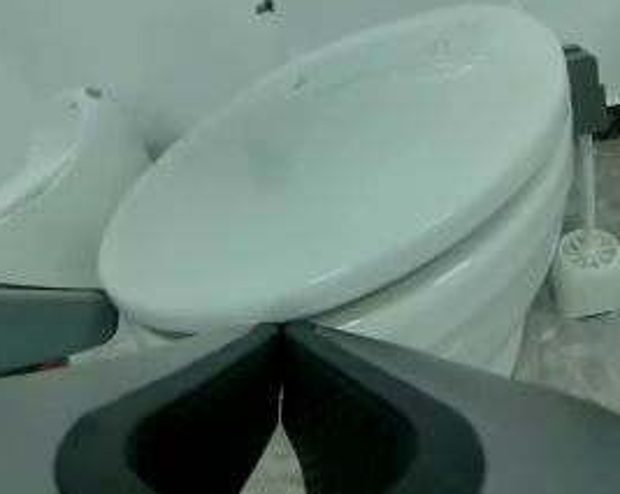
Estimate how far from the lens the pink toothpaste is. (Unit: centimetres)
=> no pink toothpaste in this image
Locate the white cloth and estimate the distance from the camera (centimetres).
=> no white cloth in this image
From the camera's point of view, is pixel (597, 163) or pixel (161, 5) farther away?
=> pixel (161, 5)
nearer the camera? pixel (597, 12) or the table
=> not in this picture
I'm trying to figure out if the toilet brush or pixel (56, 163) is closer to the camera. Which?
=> toilet brush
